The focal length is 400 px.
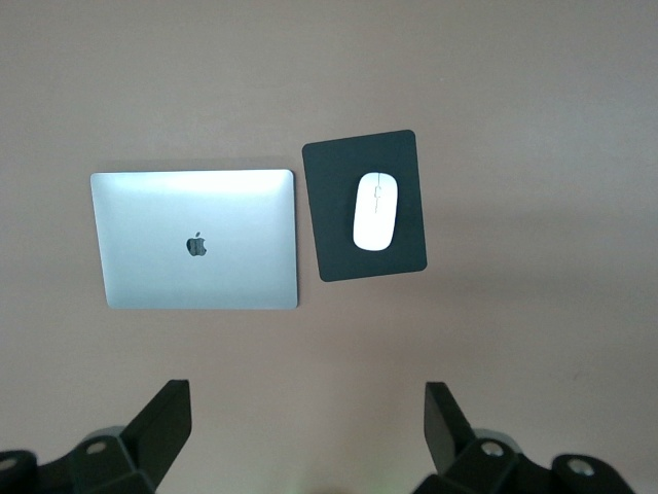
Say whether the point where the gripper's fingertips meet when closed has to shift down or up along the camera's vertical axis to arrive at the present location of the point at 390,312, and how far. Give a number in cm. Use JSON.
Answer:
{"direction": "down", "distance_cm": 3.3}

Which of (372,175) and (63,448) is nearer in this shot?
(372,175)

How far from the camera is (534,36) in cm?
53.6

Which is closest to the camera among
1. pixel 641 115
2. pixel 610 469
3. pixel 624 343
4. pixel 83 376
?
pixel 610 469

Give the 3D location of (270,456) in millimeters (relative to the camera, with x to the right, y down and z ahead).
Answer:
(-105, 352, 681)

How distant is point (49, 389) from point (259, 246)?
446 millimetres

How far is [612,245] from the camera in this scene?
1.935 feet

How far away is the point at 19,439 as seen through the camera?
69.0 cm

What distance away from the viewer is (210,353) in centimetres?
64.6

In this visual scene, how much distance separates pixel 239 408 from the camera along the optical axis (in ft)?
2.180

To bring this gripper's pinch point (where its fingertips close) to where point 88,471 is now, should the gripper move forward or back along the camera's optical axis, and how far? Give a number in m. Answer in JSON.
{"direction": "back", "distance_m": 0.070}

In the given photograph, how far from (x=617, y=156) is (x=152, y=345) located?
0.762 meters

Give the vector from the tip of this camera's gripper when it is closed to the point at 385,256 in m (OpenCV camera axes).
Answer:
(0.090, -0.054, 0.440)

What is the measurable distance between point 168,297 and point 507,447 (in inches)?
23.76

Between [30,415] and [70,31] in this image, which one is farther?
[30,415]

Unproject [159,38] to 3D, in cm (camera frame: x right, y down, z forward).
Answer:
(-24.1, -29.8, 55.3)

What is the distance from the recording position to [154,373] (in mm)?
656

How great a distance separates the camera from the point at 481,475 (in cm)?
9.3

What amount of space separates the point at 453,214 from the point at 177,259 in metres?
0.423

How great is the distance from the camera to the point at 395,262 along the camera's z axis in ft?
1.988

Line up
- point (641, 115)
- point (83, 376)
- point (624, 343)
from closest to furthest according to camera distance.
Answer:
point (641, 115)
point (624, 343)
point (83, 376)

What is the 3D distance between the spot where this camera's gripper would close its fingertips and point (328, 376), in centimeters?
50.3

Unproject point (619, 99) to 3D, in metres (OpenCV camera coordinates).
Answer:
(0.399, -0.211, 0.549)

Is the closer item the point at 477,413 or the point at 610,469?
the point at 610,469

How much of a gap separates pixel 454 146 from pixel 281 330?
1.256 feet

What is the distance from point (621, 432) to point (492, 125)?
0.545 m

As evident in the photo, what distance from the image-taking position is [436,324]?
62.4 centimetres
